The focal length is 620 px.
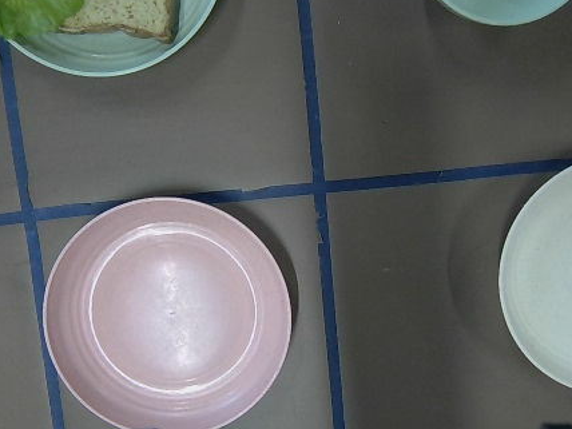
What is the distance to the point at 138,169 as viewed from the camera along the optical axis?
515 millimetres

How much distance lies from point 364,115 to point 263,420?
10.89 inches

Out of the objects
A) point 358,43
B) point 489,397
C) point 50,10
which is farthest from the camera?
point 489,397

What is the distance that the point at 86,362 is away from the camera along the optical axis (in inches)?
20.88

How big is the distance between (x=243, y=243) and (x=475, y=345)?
8.56 inches

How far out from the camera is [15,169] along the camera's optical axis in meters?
0.52

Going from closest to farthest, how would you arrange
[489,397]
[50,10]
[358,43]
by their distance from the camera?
[50,10] → [358,43] → [489,397]

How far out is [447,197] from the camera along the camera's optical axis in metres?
0.51

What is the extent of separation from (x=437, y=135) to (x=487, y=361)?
200 mm

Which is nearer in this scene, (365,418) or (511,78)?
(511,78)

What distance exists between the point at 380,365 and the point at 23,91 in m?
0.38

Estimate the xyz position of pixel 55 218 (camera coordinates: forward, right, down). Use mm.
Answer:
(521, -192, 3)

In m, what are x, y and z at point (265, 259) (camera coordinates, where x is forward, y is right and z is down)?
(0.511, -0.017, 0.038)

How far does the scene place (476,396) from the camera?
1.755ft

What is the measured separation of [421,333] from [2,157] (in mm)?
381

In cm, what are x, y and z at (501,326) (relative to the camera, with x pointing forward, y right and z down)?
(52.7, 18.5, 9.6)

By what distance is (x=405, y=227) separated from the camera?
517 millimetres

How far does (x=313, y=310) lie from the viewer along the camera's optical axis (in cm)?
52.8

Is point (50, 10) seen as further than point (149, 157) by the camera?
No

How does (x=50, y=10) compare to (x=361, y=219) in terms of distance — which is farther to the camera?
(x=361, y=219)

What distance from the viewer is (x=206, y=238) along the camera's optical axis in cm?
51.5

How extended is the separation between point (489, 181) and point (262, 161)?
0.623ft

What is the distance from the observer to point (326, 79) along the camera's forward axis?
1.650ft
